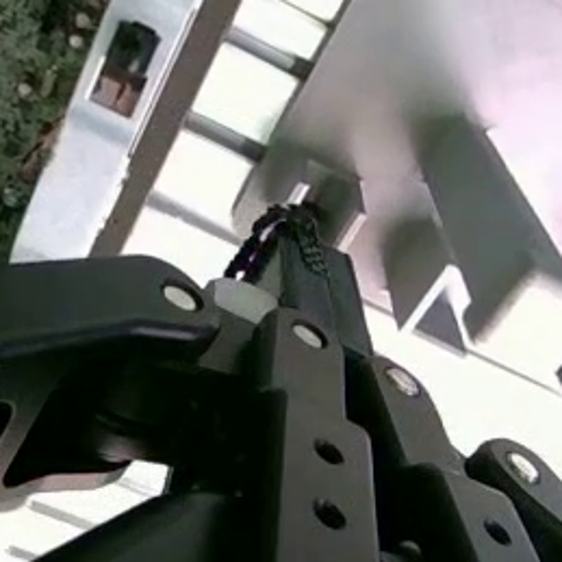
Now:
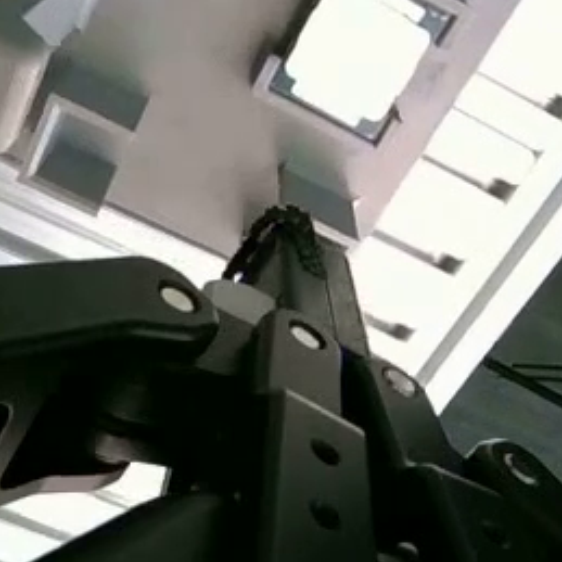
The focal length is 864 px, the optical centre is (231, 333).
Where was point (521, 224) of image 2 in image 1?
out of view
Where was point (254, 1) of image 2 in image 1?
out of view
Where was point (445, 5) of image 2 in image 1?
out of view
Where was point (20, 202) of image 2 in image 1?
hidden
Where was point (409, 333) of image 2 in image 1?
out of view
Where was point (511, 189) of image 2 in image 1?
out of view
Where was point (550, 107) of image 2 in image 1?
out of view
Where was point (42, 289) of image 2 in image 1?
on the gripper
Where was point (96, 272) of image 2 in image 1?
on the gripper
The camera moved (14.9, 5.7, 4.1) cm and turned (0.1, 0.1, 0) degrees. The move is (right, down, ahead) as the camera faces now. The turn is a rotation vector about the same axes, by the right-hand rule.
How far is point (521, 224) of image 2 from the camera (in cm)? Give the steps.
In image 1: out of view, so can't triangulate
Depth ~ 36.9 cm
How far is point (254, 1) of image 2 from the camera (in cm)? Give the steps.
In image 1: out of view, so can't triangulate
Depth ~ 32.0 cm
